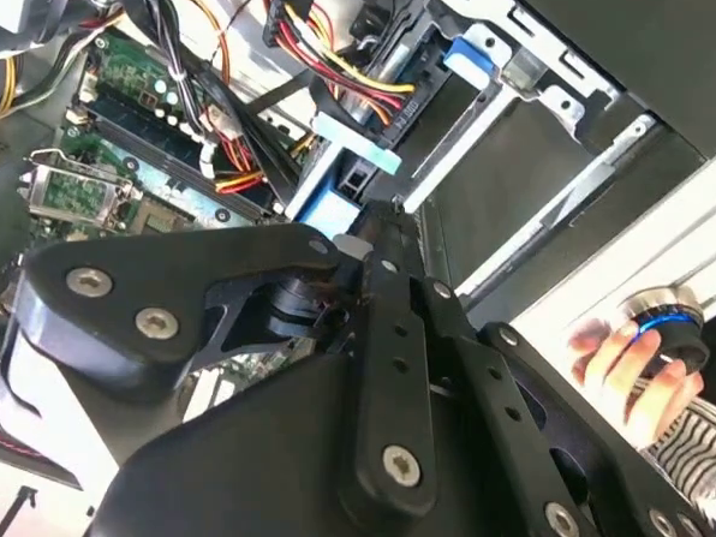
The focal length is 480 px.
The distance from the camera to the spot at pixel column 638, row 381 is 15.6 inches.
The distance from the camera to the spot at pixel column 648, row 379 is 15.5 inches.
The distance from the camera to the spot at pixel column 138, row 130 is 12.0 inches.
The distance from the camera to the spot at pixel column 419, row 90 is 6.4 inches.
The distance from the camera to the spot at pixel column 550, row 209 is 7.2 inches.
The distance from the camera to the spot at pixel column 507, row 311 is 8.1 inches.
